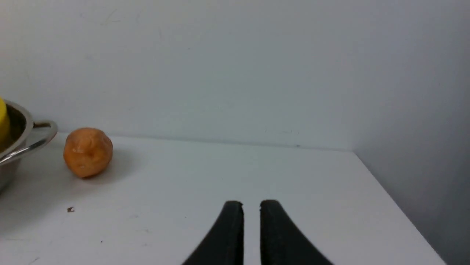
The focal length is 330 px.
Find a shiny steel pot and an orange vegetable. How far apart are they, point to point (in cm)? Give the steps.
Shiny steel pot: pixel (23, 124), depth ≈ 43.4 cm
Orange vegetable: pixel (89, 144), depth ≈ 43.6 cm
Gap across the image ≈ 8.8 cm
Depth gap = 43.6 - 43.4 = 0.2 cm
Total distance = √(gap across the image² + depth gap²) = √(8.8² + 0.2²) = 8.8 cm
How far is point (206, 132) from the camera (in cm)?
60.2
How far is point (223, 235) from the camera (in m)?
0.090
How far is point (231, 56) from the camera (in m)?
0.535
